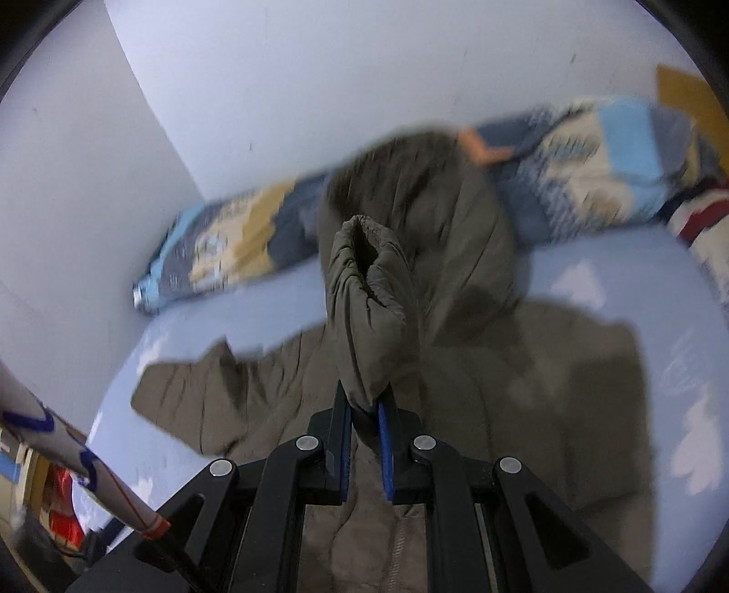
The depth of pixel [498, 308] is 31 cm.
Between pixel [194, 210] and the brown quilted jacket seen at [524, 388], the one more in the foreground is the brown quilted jacket seen at [524, 388].
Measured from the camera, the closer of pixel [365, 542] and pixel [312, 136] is pixel [365, 542].
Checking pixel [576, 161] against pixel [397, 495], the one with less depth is pixel [397, 495].
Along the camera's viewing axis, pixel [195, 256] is 68 cm out.
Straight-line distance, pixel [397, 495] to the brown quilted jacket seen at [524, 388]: 24 cm.
